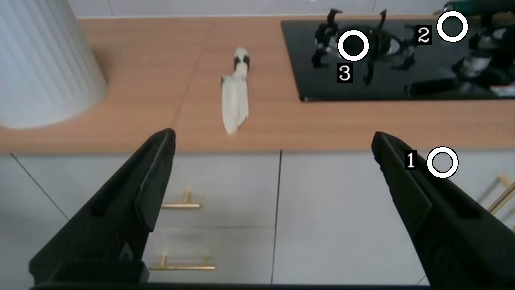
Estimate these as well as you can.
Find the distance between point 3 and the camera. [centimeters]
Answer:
About 53.9 cm.
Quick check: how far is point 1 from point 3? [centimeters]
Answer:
About 29.2 cm.
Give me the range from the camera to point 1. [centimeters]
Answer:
About 37.0 cm.
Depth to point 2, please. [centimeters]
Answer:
About 65.9 cm.
